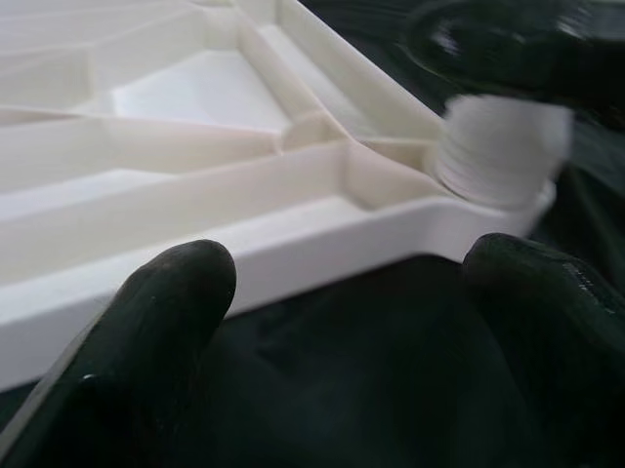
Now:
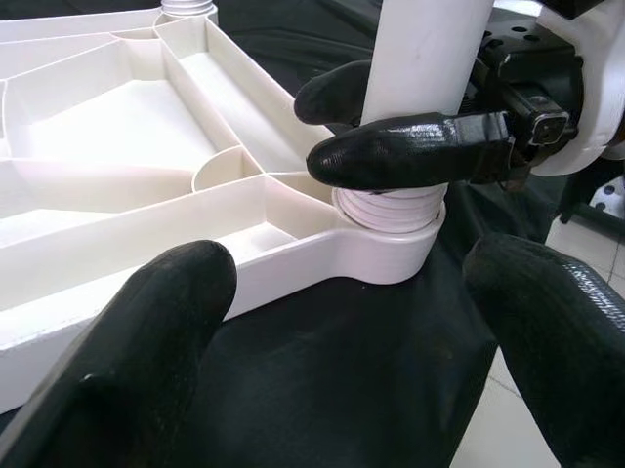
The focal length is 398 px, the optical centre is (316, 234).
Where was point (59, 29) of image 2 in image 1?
out of view
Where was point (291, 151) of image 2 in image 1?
[369, 121]
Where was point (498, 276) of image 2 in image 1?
on the gripper
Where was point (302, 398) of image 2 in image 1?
[390, 375]
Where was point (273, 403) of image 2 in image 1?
[359, 378]
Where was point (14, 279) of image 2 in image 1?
[100, 230]
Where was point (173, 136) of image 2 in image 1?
[248, 104]
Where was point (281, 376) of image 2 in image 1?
[367, 351]
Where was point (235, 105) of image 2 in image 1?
[310, 76]
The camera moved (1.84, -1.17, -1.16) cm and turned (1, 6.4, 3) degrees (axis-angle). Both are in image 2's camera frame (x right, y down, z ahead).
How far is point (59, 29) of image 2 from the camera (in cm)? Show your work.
Match in image 1: out of view, so can't triangulate
Depth by eye ≈ 30.3 cm
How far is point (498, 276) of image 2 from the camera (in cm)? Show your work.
Match in image 1: it moves with the camera, so can't triangulate
Depth by eye ≈ 8.5 cm
